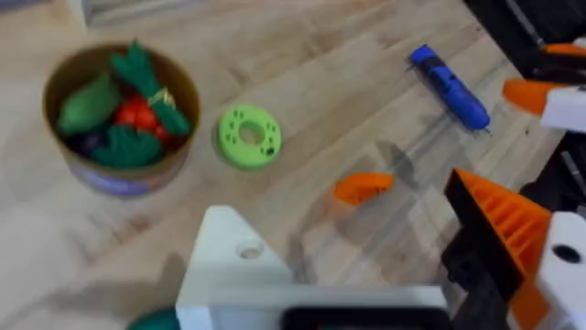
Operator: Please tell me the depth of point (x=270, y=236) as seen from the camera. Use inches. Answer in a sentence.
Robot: Point (x=270, y=236) appears at a camera distance of 17.0 inches.
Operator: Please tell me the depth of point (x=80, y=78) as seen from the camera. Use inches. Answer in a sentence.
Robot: Point (x=80, y=78) appears at a camera distance of 13.2 inches.
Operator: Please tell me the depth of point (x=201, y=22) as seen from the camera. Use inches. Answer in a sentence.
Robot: Point (x=201, y=22) appears at a camera distance of 20.0 inches.
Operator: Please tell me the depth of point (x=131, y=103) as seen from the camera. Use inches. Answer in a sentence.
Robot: Point (x=131, y=103) appears at a camera distance of 14.4 inches.
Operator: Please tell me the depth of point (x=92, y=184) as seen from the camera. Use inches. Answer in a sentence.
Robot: Point (x=92, y=184) appears at a camera distance of 13.9 inches.
